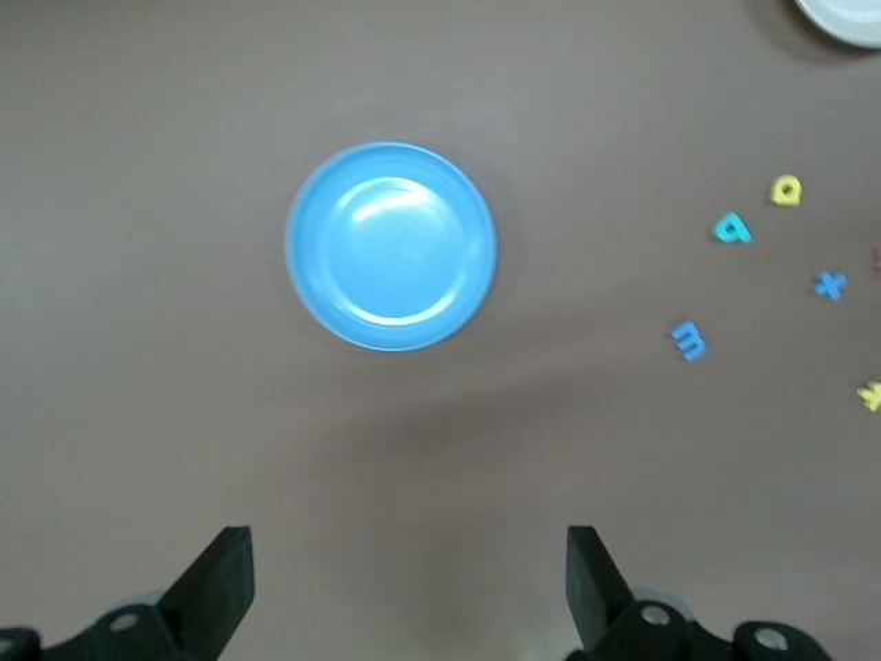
Does the blue plate near (390, 237) appear on the right-hand side relative to the gripper? Write 1 for yes and 0 for no. 0
Tool tip moves 17 centimetres along its heading. Still short of the blue plate near (390, 237) afterwards? Write 1 for yes and 0 for no. 1
vertical distance from gripper axis to the blue plate near (390, 237) (gripper frame)? Roughly is fine. Up: 13 centimetres.
